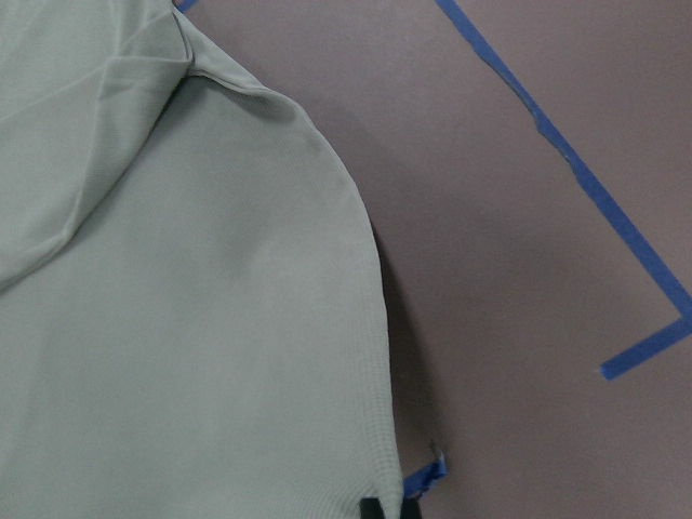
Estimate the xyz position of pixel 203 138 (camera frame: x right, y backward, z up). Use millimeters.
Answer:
(-110, -384, 91)

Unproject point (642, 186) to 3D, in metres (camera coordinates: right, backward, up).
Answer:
(0.175, -0.296, 0.042)

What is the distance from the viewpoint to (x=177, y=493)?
348mm

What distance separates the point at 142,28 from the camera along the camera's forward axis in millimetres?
413

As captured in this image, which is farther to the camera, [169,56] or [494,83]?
[169,56]

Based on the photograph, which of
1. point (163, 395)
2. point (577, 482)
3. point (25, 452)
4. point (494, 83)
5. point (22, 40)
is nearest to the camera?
point (577, 482)

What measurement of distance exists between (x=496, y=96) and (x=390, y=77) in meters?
0.074

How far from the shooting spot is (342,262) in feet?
1.095

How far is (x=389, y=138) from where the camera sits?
34.4 centimetres

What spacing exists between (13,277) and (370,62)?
0.335 m

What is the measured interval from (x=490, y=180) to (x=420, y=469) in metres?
0.187

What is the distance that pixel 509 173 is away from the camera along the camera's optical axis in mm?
318

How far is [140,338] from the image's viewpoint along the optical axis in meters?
0.374

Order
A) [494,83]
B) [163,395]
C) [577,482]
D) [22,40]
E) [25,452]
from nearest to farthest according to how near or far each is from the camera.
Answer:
[577,482], [494,83], [163,395], [25,452], [22,40]

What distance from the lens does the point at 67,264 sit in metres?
0.399

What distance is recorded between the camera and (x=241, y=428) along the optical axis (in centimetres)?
33.8

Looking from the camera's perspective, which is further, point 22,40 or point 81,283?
point 22,40

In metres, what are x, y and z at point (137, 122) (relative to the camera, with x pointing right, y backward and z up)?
(-0.168, -0.402, 0.109)

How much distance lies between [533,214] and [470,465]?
0.158 meters

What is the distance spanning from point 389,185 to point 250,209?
0.339 ft

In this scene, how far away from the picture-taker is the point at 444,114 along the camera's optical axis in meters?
0.335

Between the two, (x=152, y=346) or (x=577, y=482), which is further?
(x=152, y=346)

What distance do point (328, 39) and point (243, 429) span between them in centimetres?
28.3
